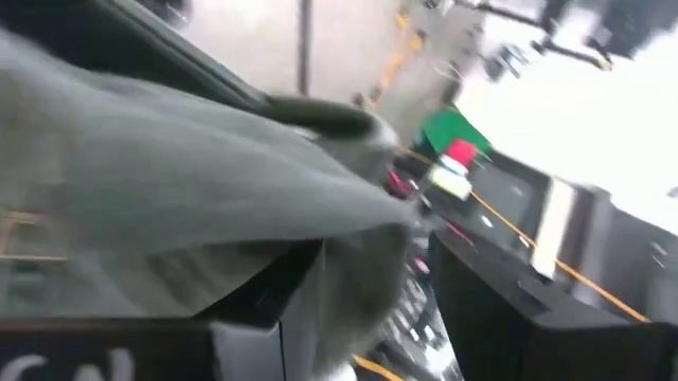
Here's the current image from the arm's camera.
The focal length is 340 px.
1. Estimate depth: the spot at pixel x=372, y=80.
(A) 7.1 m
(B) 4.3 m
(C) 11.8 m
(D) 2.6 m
(D)
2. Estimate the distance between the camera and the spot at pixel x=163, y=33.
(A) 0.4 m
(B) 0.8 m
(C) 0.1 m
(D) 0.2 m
(C)
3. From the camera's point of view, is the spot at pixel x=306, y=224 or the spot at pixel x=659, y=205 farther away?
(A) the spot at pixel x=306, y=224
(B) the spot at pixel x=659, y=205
(B)
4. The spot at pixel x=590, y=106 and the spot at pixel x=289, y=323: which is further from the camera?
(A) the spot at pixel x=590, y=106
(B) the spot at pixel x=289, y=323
(A)
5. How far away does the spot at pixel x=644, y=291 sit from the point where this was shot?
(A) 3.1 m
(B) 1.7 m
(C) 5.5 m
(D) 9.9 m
(A)
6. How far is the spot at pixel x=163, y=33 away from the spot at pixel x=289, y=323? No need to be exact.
0.1 m
